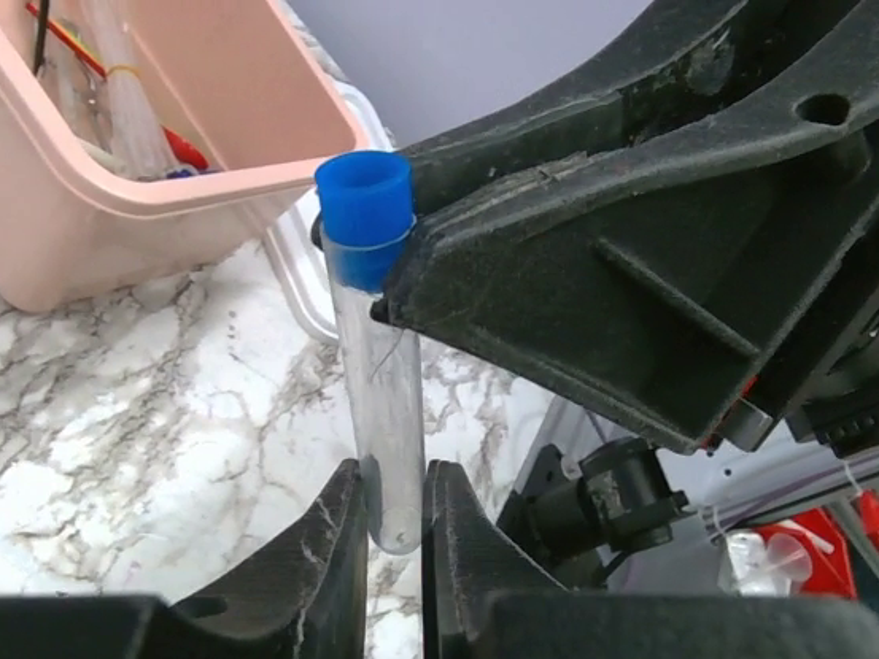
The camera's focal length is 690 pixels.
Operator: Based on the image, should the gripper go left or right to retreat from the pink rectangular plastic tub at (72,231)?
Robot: Right.
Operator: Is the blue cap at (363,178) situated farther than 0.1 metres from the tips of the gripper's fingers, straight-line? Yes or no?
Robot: No.
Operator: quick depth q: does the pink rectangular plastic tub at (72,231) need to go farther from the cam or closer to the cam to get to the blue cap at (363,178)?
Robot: Closer.
